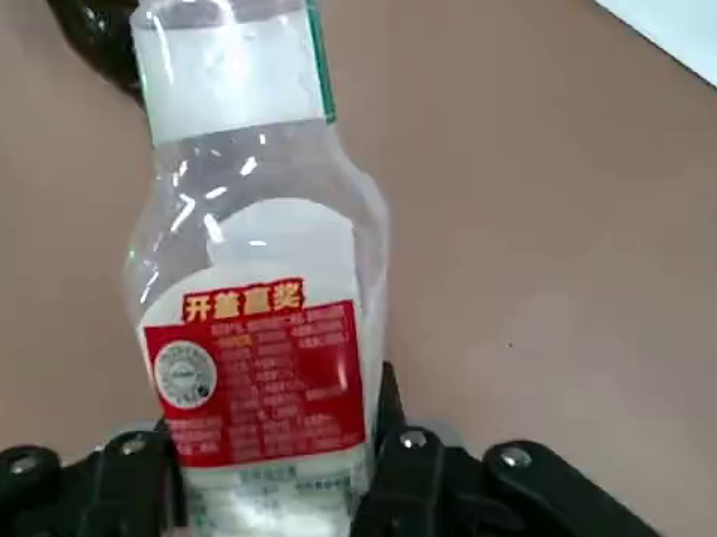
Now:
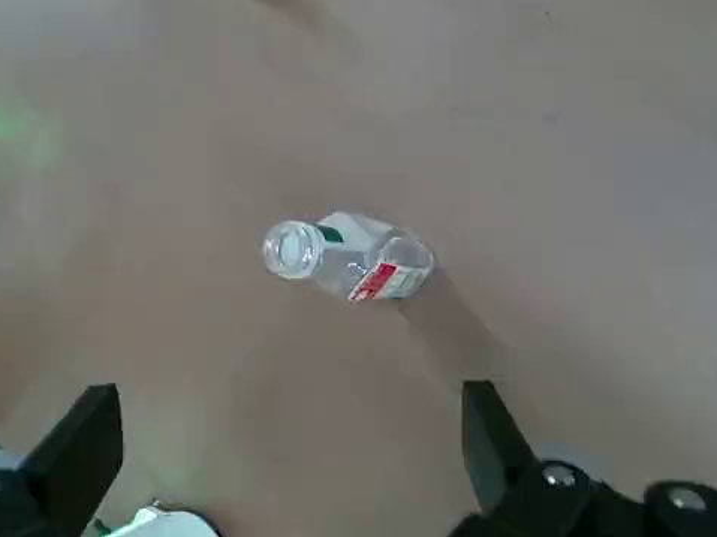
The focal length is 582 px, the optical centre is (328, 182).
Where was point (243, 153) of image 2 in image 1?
[139, 373]
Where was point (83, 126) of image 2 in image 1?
out of view
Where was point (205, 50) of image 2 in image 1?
[119, 224]
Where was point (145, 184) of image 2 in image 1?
[4, 365]
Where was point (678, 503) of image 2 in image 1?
on the gripper
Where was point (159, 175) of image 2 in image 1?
[24, 360]
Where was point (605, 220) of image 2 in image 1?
out of view
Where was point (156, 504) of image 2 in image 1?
out of view
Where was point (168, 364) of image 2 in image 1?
out of view
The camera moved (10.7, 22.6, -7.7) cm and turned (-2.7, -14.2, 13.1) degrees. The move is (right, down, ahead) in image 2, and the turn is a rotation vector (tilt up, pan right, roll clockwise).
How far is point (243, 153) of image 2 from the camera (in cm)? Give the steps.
In image 1: (139, 373)
Lens distortion: small
With the camera's turn undone = (139, 373) rotated by (2.7, 14.2, -13.1) degrees = (332, 356)
Shift in y = 356 - 153 = 203 px
Pixels from centre = 356 - 182 = 174 px
Depth = (focal length * move down - pixels from centre * move ahead) / shift = (582 * 22.6 - 174 * (-7.7)) / 203 = (13153.2 - (-1339.8)) / 203 = 14493 / 203 = 71.4 cm
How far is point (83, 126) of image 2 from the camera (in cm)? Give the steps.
In image 1: out of view, so can't triangulate
Depth by eye: about 88.7 cm
